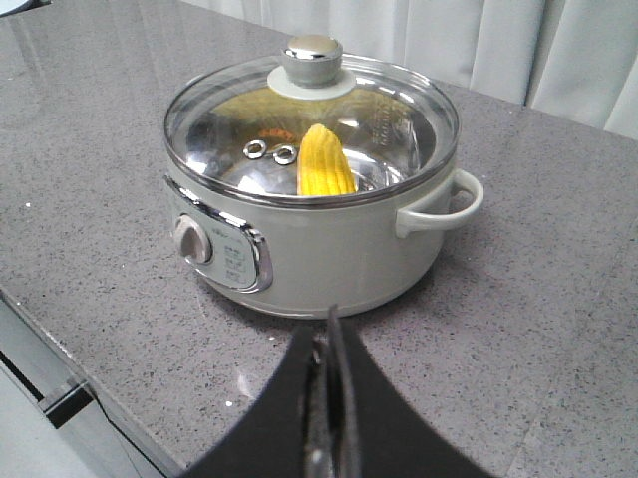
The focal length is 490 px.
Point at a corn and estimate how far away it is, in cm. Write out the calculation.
Location: (324, 174)
Edge pixels: (298, 159), (346, 159)
Span in pixels = 346 - 298 = 48 px
Actual span ~ 4.0 cm
Depth = focal length * actual span / span in pixels = 490 * 4.0 / 48 = 40.8 cm
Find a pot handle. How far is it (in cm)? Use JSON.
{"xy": [411, 221], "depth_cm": 33.6}
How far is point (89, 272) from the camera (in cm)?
46.2
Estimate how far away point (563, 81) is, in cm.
65.9
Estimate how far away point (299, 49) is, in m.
0.364
